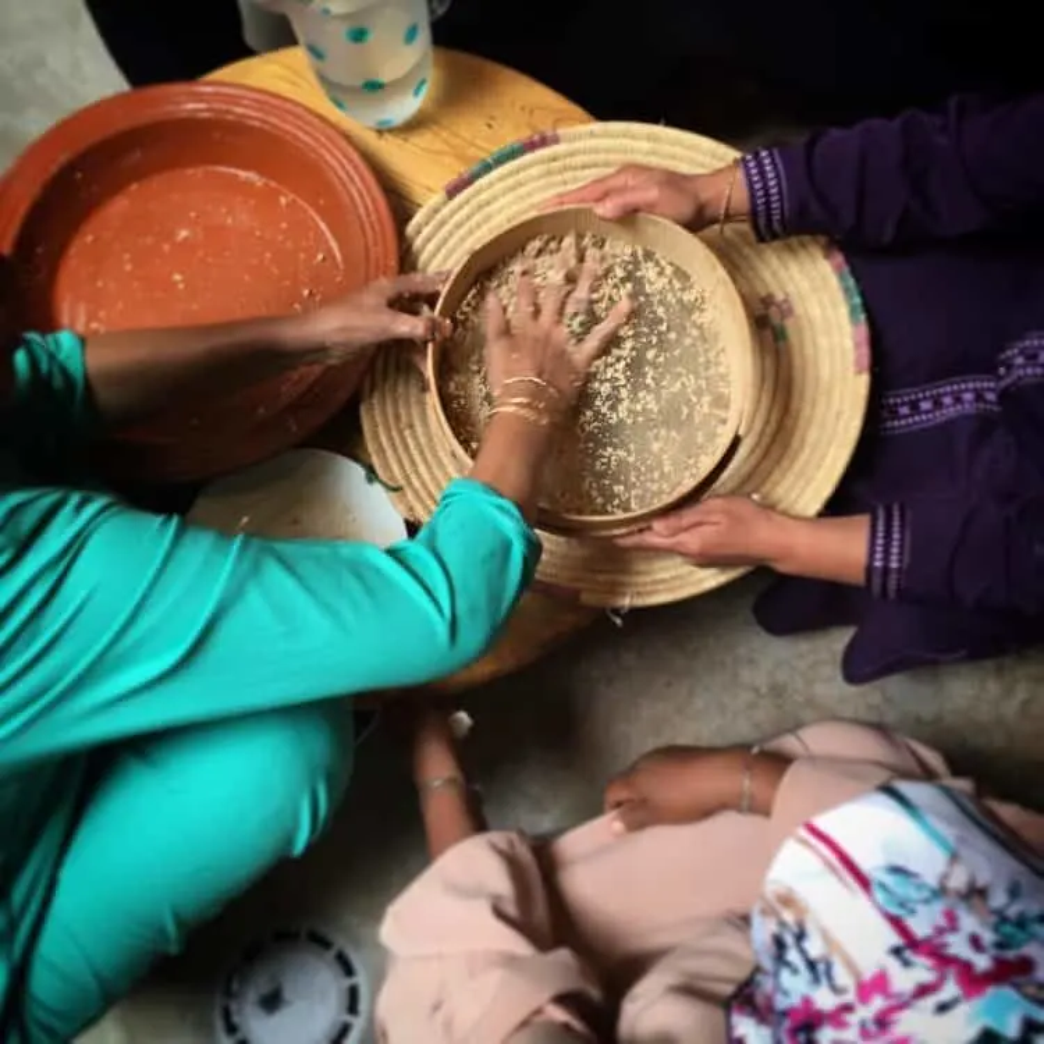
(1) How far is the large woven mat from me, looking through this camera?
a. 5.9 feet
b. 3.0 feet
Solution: a
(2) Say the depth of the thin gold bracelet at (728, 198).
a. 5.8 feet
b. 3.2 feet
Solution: a
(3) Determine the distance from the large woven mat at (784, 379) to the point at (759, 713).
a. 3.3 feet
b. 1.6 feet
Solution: b
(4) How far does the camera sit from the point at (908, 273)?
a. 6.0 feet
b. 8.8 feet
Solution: a
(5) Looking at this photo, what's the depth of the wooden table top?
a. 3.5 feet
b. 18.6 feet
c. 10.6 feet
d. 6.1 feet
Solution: d
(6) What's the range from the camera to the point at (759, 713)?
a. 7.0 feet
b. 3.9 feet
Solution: a
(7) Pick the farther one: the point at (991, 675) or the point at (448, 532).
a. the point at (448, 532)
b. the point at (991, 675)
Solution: b
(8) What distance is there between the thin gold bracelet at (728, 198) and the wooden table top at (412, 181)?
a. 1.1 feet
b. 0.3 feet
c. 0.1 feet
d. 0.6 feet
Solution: a
